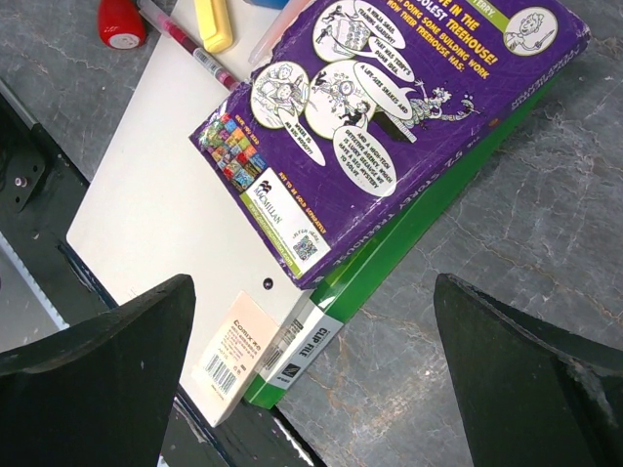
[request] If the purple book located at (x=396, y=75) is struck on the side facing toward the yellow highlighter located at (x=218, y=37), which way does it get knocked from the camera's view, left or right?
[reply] right
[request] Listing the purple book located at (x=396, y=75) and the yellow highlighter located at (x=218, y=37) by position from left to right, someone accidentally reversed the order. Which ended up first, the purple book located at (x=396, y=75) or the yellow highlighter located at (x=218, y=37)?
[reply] the purple book
